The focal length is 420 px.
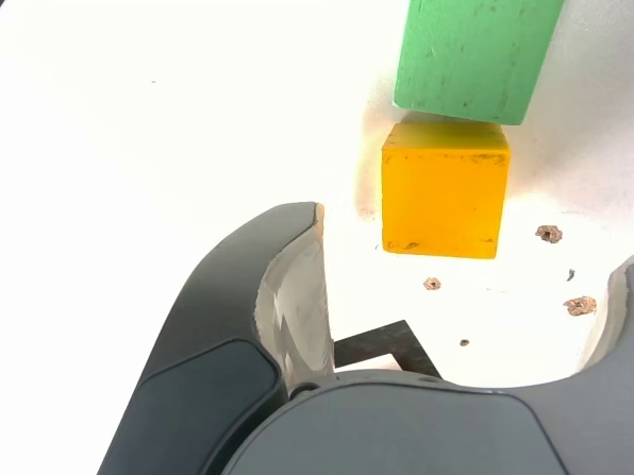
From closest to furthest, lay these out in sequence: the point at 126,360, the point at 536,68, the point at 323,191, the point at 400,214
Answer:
the point at 536,68 → the point at 400,214 → the point at 323,191 → the point at 126,360

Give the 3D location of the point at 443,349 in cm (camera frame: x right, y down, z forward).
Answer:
(6.7, 5.9, 21.7)

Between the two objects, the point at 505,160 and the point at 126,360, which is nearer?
the point at 505,160

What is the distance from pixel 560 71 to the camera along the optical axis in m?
0.145

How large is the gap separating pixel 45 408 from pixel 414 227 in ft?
1.372

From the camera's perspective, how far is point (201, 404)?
2.48 inches

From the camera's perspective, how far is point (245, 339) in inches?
2.84

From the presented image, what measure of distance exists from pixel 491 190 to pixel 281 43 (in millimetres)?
101

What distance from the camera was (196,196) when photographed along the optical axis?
21.7 cm

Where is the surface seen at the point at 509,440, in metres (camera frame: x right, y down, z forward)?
(0.024, 0.025, 0.051)

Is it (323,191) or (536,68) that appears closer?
(536,68)

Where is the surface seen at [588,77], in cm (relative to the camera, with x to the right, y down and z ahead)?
(9.5, -5.6, 14.4)

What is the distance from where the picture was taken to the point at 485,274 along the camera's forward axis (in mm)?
190

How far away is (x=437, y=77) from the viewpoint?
12.2 cm

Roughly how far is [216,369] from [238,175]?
0.147m

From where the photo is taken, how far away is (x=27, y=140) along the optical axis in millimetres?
232

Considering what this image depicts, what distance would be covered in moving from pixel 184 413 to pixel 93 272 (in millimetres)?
244

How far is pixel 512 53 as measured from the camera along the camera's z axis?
4.48 inches

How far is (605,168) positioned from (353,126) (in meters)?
0.098

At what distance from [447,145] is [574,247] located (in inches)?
3.32

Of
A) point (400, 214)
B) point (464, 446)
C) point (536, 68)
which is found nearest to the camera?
point (464, 446)

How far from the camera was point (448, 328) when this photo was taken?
211 millimetres

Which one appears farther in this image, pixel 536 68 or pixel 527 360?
pixel 527 360
